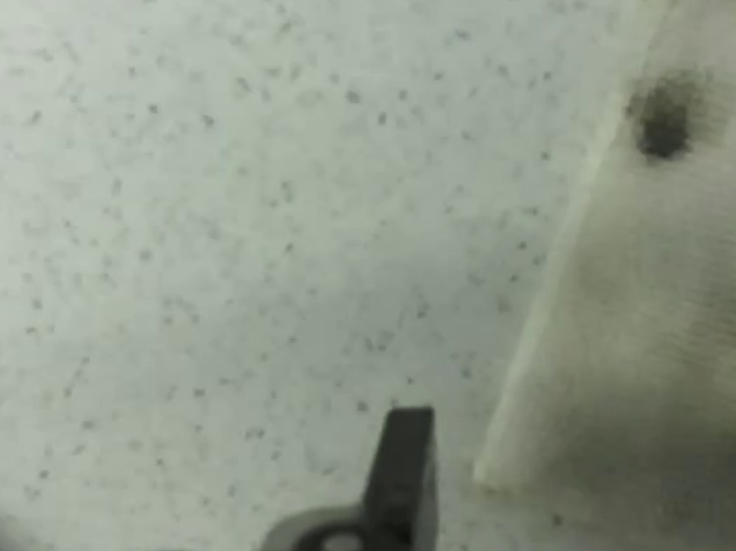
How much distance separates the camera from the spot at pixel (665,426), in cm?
about 19.8 centimeters

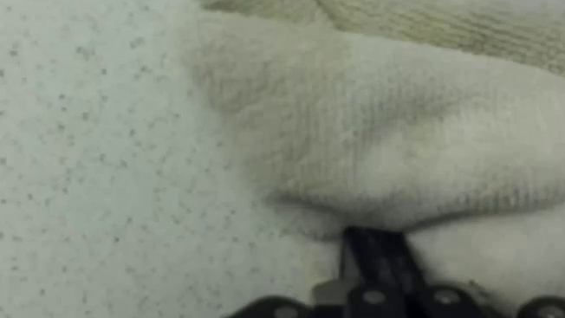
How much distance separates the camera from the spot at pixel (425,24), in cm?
about 16.8 centimeters

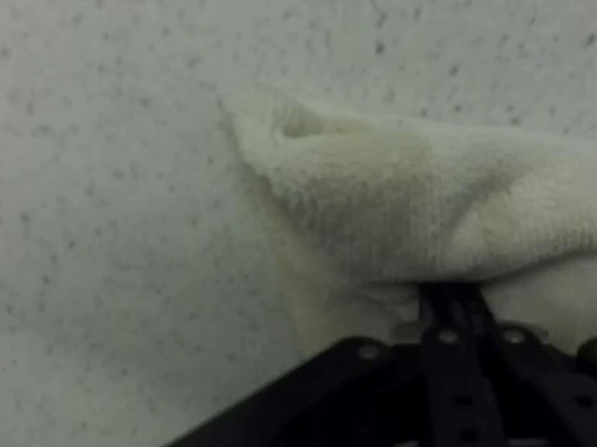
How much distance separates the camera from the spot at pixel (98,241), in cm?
about 16.5 centimeters

